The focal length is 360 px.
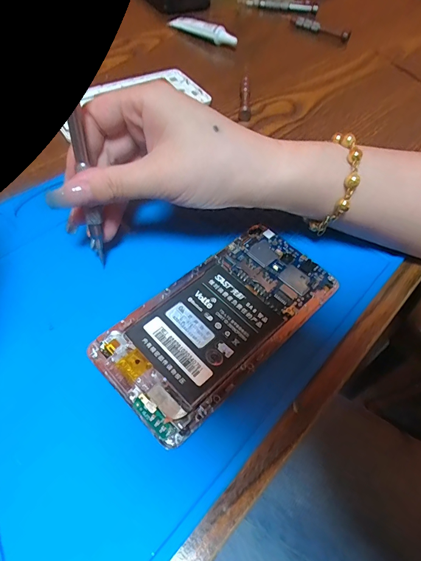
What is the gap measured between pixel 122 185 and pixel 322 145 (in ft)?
0.38

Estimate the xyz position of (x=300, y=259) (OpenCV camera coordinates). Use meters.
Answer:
(0.058, -0.014, 0.234)

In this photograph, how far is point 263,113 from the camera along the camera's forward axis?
0.36 m

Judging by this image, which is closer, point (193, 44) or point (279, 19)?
point (193, 44)

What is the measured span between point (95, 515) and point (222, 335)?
0.10m

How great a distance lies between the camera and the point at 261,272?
0.736 feet

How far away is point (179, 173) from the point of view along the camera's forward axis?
0.19 m

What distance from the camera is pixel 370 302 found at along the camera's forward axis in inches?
9.06

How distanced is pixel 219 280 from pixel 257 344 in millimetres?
47

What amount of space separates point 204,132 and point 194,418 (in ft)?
0.47

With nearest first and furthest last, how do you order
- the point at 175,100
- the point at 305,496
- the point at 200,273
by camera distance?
the point at 175,100 → the point at 200,273 → the point at 305,496

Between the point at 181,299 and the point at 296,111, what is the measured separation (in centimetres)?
25.2

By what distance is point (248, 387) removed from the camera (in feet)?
0.61

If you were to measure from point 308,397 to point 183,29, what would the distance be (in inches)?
18.21

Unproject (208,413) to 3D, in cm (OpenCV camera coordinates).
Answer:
(-0.1, 6.5, 17.6)

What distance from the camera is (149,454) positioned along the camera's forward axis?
0.17 meters

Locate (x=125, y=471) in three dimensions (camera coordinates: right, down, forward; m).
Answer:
(-0.039, 0.089, 0.168)

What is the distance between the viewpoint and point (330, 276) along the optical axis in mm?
230

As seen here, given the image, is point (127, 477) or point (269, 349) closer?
point (127, 477)

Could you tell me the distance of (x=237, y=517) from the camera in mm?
162

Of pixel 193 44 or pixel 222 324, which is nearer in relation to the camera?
pixel 222 324

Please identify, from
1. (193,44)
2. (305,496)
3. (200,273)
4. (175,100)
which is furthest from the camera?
(193,44)

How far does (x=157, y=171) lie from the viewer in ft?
0.61
